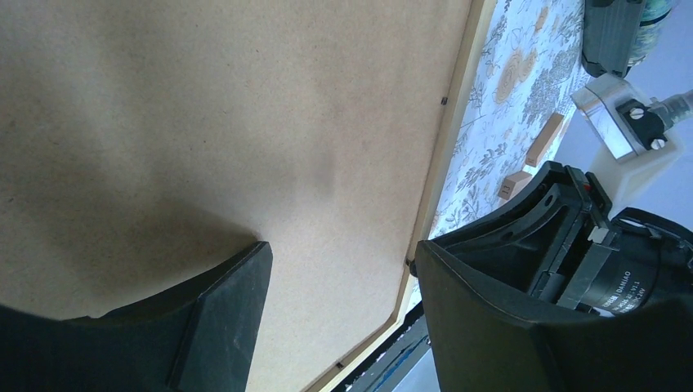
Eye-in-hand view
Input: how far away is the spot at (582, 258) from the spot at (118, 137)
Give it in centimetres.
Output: 22.5 centimetres
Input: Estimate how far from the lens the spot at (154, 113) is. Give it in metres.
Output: 0.096 metres
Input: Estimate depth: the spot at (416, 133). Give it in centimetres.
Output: 20.5 centimetres
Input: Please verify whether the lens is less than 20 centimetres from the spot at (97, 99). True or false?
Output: true
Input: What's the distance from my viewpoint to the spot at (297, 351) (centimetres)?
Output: 21.5 centimetres
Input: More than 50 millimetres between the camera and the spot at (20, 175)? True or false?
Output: true
